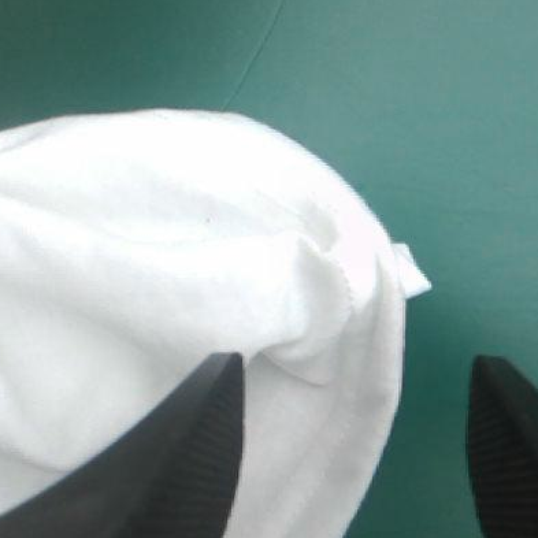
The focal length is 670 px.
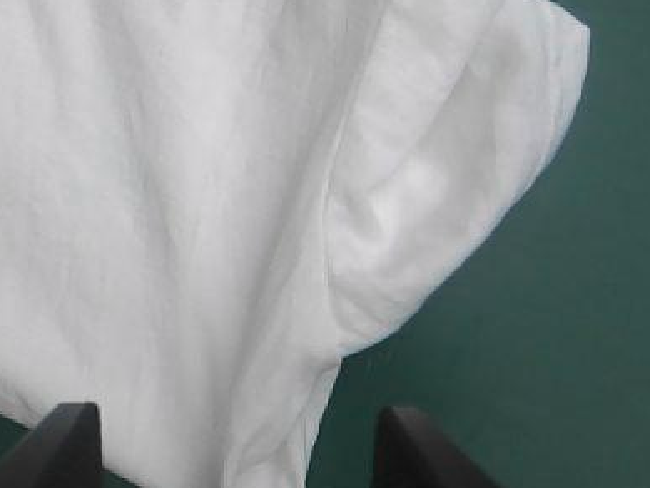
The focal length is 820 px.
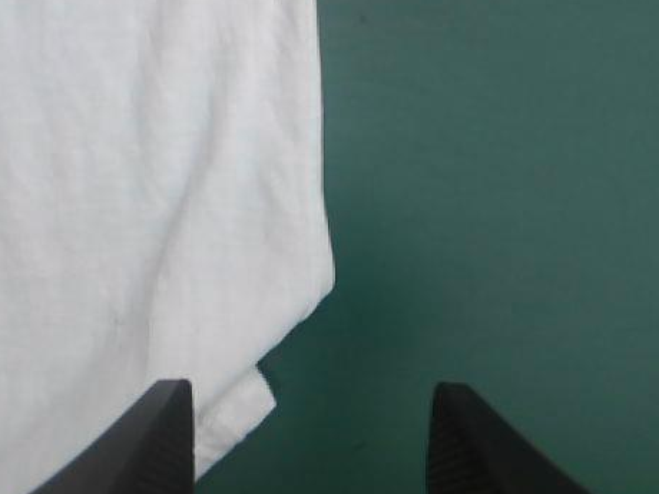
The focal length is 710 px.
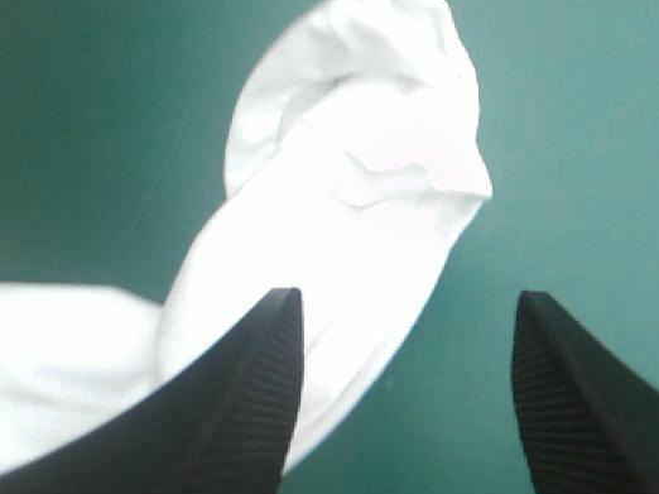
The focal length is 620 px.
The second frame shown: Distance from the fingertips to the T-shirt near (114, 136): 18.5 centimeters.
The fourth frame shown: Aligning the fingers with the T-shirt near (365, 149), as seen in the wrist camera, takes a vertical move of 0.4 centimeters up.
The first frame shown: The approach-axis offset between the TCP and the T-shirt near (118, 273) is 2.3 centimeters.
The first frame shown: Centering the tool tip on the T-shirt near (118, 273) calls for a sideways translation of 4.9 centimeters left.
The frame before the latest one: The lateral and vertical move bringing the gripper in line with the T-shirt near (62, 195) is 8.6 centimeters left and 0.2 centimeters up.
